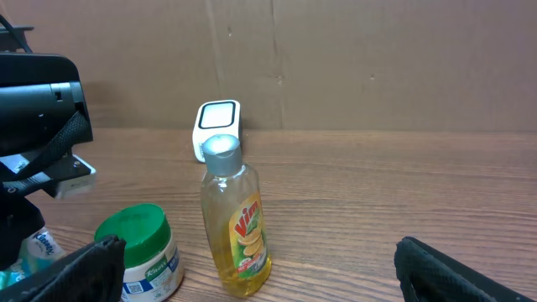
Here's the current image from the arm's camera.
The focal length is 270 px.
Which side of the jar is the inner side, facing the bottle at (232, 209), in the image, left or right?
right
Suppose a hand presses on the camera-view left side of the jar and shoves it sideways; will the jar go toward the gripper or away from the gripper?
toward the gripper
